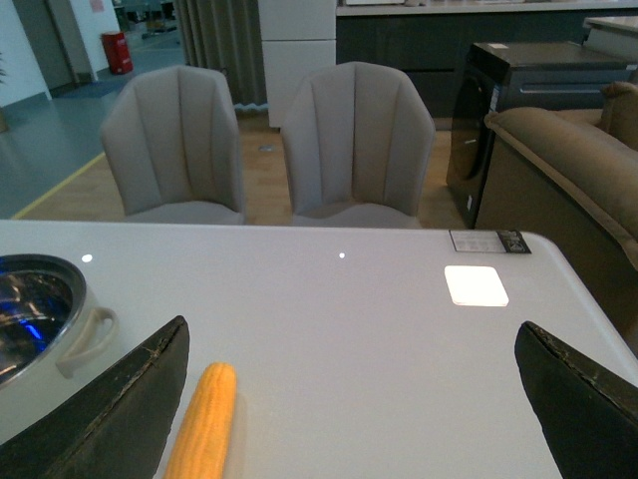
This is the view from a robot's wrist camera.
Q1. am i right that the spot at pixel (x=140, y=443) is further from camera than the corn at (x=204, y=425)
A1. no

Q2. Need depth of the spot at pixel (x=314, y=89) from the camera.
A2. 46.1 inches

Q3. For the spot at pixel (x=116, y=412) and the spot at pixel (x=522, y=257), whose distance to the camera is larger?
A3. the spot at pixel (x=522, y=257)

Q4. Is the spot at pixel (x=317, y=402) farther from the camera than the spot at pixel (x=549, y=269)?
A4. no

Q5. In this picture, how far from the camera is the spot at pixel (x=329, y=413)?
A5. 17.7 inches

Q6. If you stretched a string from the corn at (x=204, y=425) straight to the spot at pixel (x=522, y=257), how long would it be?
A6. 23.7 inches

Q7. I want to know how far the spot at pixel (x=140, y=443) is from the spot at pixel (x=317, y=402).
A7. 16.3 inches

